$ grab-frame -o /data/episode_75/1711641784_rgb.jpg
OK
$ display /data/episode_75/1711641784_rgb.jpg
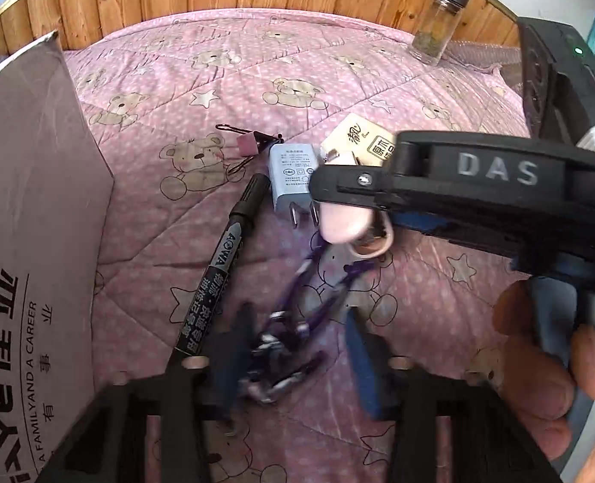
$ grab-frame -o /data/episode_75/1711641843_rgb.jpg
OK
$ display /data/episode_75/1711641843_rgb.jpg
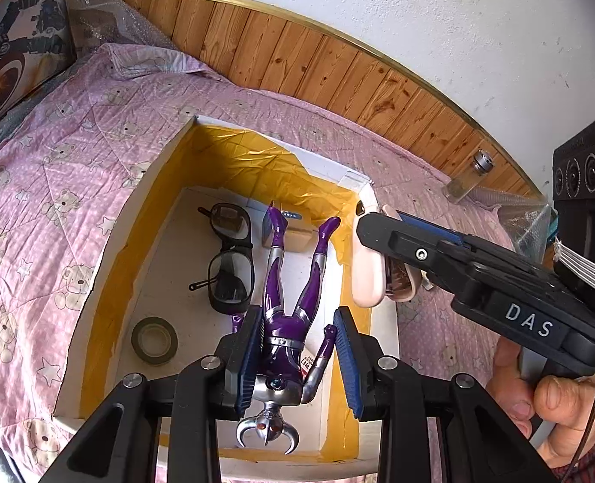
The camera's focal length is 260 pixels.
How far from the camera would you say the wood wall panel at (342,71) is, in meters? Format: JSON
{"answer_m": 0.545}
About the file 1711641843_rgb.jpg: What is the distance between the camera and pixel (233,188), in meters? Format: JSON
{"answer_m": 0.337}
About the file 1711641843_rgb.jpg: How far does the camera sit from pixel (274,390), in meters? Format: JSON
{"answer_m": 0.095}
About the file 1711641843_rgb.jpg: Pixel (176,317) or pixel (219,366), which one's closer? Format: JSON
{"answer": "pixel (219,366)"}
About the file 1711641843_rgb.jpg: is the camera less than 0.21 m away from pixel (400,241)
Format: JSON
{"answer": true}
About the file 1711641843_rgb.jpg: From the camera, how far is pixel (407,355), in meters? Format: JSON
{"answer_m": 0.329}
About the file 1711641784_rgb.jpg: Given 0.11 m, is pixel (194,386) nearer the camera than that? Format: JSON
{"answer": true}
